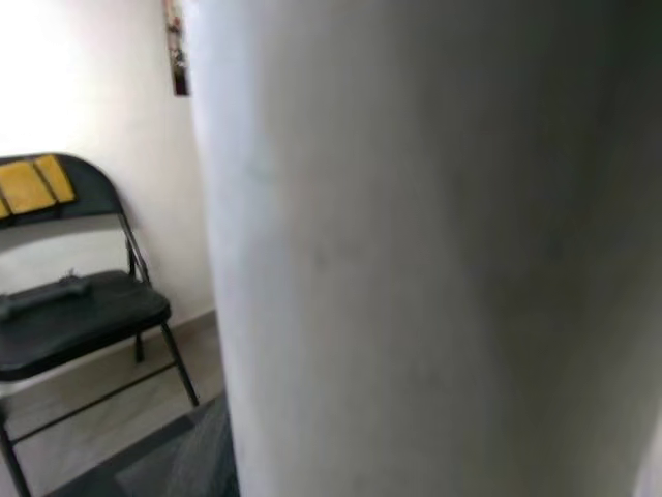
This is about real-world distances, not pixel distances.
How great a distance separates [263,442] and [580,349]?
0.058m

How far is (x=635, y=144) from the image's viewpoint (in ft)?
0.186

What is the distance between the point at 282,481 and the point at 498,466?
38 mm

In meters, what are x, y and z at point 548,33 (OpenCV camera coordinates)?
(0.021, -0.020, 0.039)

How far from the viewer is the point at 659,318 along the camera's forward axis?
0.067 metres

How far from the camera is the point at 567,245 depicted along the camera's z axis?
0.201ft

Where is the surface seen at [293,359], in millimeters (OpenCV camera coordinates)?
(-6, 19, 71)

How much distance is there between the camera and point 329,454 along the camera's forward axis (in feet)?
0.239

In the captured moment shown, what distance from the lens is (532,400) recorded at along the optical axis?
0.069 meters

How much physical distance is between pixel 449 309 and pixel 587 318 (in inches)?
0.86

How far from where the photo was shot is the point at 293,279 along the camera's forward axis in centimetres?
6.7

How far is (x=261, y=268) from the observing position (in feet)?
0.224

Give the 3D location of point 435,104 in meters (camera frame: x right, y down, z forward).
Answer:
(0.014, -0.019, 0.056)

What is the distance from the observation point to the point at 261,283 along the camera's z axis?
0.227 ft

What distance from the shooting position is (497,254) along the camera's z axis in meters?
0.062

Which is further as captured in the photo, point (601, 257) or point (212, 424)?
point (212, 424)

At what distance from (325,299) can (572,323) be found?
39 millimetres

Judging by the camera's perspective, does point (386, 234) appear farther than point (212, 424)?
No

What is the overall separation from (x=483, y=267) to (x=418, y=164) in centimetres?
1.9

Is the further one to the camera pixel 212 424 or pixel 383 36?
pixel 212 424

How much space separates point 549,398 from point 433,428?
20mm
